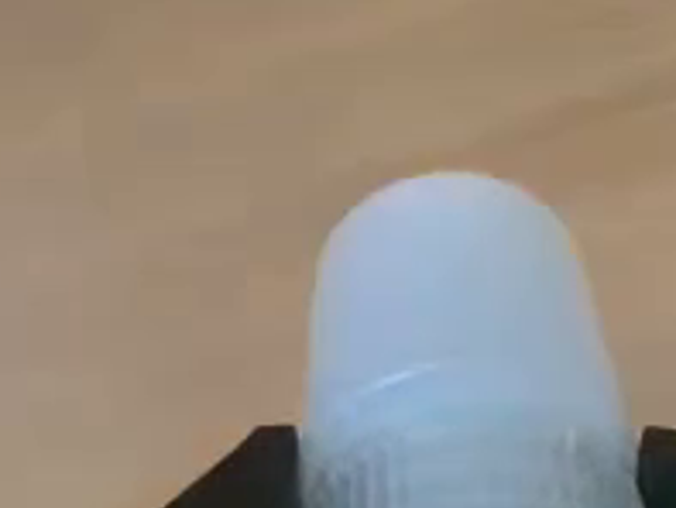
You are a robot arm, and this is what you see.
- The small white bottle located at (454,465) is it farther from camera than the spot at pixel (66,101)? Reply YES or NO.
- NO.
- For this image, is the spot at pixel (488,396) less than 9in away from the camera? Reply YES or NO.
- YES.
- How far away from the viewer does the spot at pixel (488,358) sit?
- 4.1in.
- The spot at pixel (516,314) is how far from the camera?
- 4.4in.
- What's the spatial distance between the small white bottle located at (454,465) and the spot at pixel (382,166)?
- 3.1in.
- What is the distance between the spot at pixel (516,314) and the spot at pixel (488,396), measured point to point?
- 0.6in.
